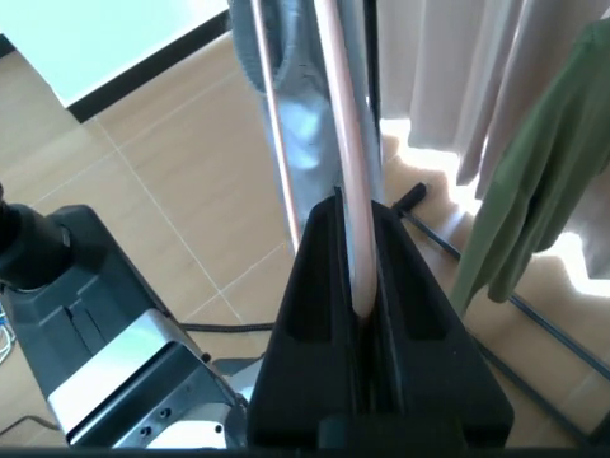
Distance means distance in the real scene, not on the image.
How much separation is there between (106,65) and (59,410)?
168.5 cm

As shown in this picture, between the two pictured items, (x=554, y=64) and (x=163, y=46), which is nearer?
(x=554, y=64)

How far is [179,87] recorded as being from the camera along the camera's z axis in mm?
1696

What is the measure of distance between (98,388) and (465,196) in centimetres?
99.4

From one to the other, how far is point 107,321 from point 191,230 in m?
0.946

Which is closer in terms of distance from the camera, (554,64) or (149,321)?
(149,321)

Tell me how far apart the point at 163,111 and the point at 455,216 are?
3.910 ft

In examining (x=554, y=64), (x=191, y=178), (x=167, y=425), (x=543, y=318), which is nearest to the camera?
(x=167, y=425)

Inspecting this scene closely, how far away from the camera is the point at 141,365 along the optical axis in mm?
416

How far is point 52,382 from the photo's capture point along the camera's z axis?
1.425ft

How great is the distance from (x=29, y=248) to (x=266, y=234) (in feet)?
2.868

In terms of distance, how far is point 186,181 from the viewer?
4.857 ft

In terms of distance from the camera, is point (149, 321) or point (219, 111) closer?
point (149, 321)

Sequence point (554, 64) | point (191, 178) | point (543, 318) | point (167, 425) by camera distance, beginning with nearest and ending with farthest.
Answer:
point (167, 425) < point (554, 64) < point (543, 318) < point (191, 178)

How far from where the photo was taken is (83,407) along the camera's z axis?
0.408 meters

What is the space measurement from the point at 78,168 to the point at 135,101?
0.357m

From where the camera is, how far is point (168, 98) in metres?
1.683

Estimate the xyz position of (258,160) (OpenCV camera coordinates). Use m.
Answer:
(-0.161, -0.237, 1.443)

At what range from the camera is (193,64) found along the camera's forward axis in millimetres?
1731

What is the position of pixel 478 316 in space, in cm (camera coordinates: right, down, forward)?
(43.8, 22.0, 102.8)

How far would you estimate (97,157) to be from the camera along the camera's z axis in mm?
1643

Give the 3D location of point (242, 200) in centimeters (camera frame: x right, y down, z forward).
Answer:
(-20.9, -9.7, 138.7)

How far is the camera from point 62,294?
48.4cm
